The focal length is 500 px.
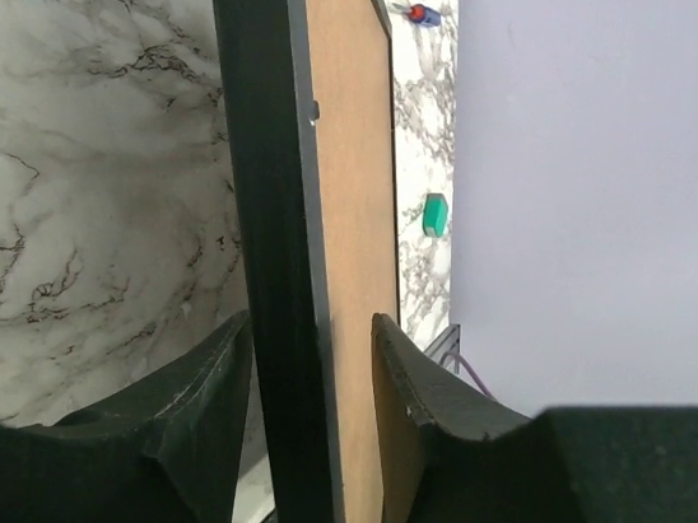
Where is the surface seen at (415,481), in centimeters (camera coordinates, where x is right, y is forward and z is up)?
(0.9, 6.6, -2.9)

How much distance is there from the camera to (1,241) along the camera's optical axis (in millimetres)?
182

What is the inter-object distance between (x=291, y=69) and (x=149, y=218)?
166mm

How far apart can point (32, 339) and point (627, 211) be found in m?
0.79

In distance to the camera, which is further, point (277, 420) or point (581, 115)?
point (581, 115)

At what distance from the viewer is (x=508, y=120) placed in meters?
0.80

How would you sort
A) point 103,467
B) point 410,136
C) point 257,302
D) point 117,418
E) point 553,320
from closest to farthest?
point 103,467
point 117,418
point 257,302
point 410,136
point 553,320

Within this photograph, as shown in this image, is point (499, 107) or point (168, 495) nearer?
point (168, 495)

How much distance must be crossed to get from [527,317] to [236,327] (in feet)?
2.57

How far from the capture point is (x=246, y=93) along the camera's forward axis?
10.8 cm

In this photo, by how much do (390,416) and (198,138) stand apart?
0.22 m

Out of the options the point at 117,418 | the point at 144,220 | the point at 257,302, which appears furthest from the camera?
the point at 144,220

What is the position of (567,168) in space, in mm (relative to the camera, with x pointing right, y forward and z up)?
(337, 777, 144)

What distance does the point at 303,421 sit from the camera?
12.5 cm

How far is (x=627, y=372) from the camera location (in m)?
0.79

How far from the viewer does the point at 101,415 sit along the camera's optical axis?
7.5cm

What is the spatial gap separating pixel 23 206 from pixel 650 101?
80.2 cm

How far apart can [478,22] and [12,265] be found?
31.25 inches

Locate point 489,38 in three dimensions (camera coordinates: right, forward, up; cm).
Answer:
(22.3, 79.2, 35.3)

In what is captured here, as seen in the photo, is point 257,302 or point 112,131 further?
point 112,131

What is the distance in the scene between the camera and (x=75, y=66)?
204 millimetres

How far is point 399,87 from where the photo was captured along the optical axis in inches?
21.97

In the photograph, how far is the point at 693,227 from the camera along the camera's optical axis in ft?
2.38
